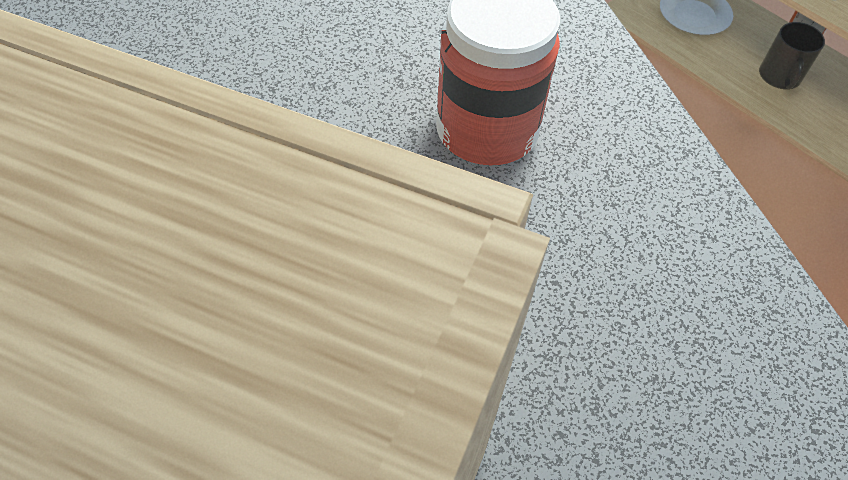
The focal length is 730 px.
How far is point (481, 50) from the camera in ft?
1.362

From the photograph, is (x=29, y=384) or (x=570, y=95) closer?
(x=29, y=384)

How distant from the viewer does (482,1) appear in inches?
17.09

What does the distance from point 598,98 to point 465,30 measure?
0.512ft

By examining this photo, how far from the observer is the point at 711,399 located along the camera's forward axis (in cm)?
41.1

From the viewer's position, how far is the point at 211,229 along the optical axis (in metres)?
0.217

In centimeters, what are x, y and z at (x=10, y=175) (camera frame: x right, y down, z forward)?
(-12.7, -2.0, 22.6)

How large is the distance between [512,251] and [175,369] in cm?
9.8

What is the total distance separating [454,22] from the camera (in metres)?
0.423

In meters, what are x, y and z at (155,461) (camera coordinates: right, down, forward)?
(-0.066, 0.054, 0.179)

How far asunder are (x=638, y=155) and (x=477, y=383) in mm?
356

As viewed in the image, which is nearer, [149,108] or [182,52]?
[149,108]

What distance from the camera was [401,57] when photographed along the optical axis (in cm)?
55.4

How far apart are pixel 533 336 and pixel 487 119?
0.136 metres

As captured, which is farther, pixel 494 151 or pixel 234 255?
pixel 494 151

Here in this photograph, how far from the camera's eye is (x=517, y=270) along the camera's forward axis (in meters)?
0.211

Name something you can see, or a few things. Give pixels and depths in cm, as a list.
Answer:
- jar [495, 77]: 42.6 cm

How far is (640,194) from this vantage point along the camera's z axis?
1.603ft
